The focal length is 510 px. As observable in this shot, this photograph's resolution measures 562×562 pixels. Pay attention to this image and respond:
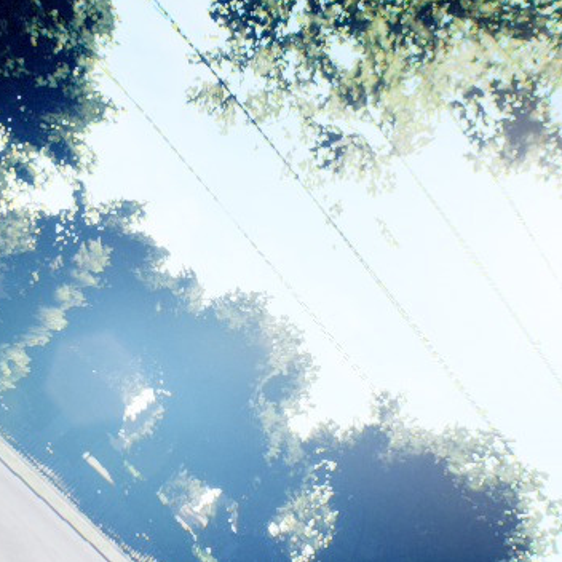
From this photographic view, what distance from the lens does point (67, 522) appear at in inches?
681

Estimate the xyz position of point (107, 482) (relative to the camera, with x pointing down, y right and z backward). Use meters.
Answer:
(18.43, -15.78, -42.61)

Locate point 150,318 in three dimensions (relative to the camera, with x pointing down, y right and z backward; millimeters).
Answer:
(3899, -13019, -49011)

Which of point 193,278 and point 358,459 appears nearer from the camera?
point 193,278

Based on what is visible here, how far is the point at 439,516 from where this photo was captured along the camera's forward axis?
197 feet

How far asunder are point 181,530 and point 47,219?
136 feet

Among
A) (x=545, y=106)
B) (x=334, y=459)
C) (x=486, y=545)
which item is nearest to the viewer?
(x=545, y=106)

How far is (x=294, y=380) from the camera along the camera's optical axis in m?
54.4

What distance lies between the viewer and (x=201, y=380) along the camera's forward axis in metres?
40.9

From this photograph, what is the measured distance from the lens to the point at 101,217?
59249 mm

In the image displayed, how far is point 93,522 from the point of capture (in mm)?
20830

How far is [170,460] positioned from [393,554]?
3163cm

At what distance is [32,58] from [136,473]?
40395mm

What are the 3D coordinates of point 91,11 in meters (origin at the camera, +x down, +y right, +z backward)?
(-21.50, -15.74, -43.26)

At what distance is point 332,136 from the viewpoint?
32.8 feet

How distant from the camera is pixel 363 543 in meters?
66.8

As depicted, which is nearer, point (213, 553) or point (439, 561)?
point (439, 561)

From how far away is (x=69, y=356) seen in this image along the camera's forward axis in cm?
3579

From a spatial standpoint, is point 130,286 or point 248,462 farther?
point 130,286

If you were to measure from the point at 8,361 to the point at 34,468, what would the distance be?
15.7ft

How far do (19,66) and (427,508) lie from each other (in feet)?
208

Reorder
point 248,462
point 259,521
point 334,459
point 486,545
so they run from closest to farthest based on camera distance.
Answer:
point 248,462 → point 486,545 → point 259,521 → point 334,459

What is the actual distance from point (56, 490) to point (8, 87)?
4044cm
